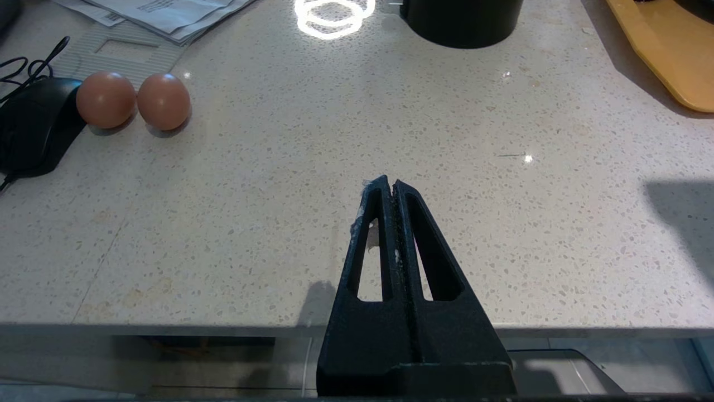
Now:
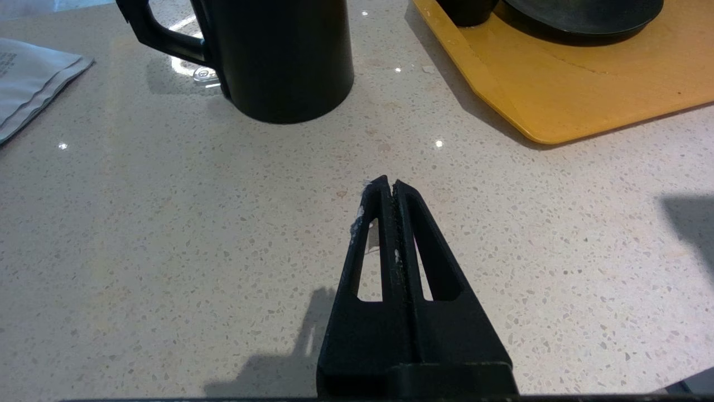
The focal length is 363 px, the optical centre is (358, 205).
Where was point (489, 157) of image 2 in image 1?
[633, 111]
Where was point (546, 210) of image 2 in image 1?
[681, 165]
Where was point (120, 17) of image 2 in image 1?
out of view
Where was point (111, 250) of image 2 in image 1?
[299, 105]
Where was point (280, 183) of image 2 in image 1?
[439, 89]
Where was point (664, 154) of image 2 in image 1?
out of view
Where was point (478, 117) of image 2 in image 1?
[629, 78]
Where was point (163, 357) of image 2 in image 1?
[330, 183]
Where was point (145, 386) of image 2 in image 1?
[315, 197]
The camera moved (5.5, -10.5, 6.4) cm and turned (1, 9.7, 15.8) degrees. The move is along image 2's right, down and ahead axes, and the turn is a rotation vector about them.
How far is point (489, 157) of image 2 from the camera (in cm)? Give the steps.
Match in image 1: (633, 111)
Lens distortion: small
Corrected for the turn = (633, 111) rotated by (-1, -9.7, -15.8) degrees = (516, 70)
Disparity in y = 70 - 157 = -87 px
Pixels from centre = 70 - 205 = -135 px
Depth = (focal length * move down - pixels from centre * move ahead) / disparity = (363 * (-10.5) - (-135) * 6.4) / (-87) = (-3811.5 - (-864)) / (-87) = -2947.5 / (-87) = 33.9 cm
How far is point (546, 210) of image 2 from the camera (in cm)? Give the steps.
Match in image 1: (681, 165)
Lens distortion: small
Corrected for the turn = (681, 165) rotated by (-1, -9.7, -15.8) degrees = (566, 107)
Disparity in y = 107 - 210 = -103 px
Pixels from centre = 107 - 205 = -98 px
Depth = (focal length * move down - pixels from centre * move ahead) / disparity = (363 * (-10.5) - (-98) * 6.4) / (-103) = (-3811.5 - (-627.2)) / (-103) = -3184.3 / (-103) = 30.9 cm
